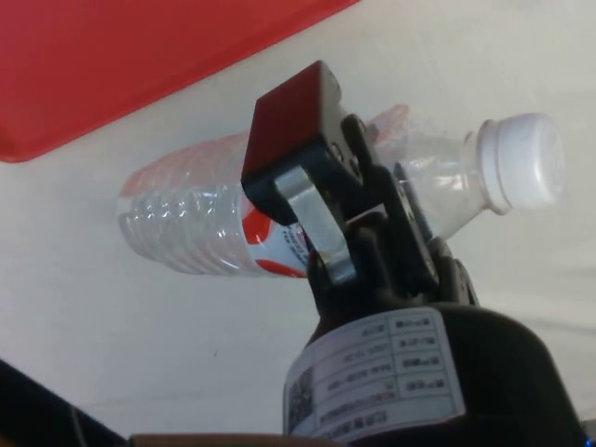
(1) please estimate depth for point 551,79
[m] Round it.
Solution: Around 0.48 m.
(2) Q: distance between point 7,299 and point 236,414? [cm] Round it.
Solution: I get 35 cm.
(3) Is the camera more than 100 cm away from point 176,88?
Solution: No
